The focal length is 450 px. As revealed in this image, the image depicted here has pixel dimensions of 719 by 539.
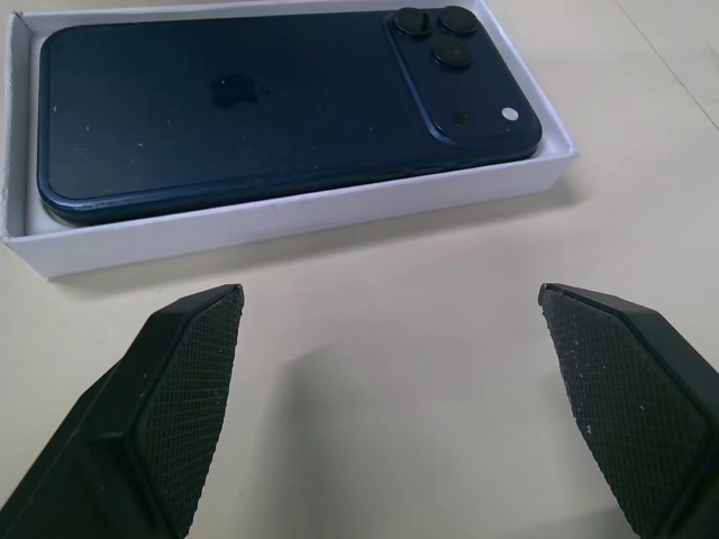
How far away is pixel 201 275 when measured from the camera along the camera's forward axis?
132 millimetres

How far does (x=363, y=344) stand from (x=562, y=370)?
53 millimetres

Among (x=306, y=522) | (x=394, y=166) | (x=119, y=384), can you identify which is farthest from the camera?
(x=394, y=166)

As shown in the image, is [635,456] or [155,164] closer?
[635,456]

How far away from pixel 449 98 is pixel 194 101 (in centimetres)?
8.6

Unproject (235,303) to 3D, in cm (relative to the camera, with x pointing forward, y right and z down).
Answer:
(9.5, -2.5, 0.7)

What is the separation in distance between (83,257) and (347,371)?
0.08m

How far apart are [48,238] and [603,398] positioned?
0.416ft

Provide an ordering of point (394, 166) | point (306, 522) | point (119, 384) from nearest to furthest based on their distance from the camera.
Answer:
1. point (119, 384)
2. point (306, 522)
3. point (394, 166)

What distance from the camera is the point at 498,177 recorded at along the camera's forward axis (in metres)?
0.15

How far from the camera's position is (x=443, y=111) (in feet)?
0.50

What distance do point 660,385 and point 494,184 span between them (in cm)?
10.1

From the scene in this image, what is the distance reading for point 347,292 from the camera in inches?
5.30

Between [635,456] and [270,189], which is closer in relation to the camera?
[635,456]

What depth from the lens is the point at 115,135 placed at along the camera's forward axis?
12.8cm

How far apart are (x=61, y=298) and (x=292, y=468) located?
0.08 metres

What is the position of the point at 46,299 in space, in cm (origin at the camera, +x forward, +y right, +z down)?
(12.5, -8.8, 0.9)

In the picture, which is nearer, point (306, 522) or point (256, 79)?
point (306, 522)

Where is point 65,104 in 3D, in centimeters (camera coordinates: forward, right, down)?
(13.2, -8.7, -5.0)

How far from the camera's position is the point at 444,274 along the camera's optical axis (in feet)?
0.47

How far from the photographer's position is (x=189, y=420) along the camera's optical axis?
0.07 meters

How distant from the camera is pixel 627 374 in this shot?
70 millimetres

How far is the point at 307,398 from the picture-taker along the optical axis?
4.55 inches
